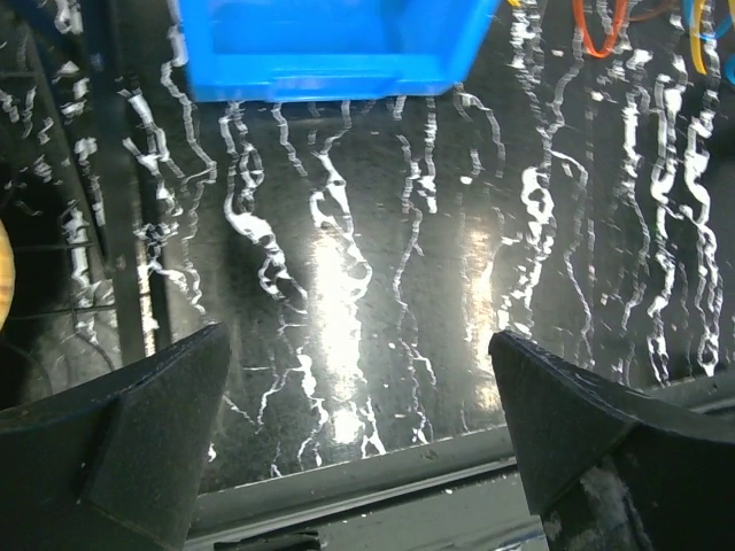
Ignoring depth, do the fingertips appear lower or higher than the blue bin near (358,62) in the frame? In the frame, the fingertips appear lower than the blue bin near (358,62).
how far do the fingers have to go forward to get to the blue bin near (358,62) Around 164 mm to go.
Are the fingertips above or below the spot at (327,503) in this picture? The fingertips appear above the spot at (327,503) in the picture.
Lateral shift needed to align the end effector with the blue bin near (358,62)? Just about 5 mm left.
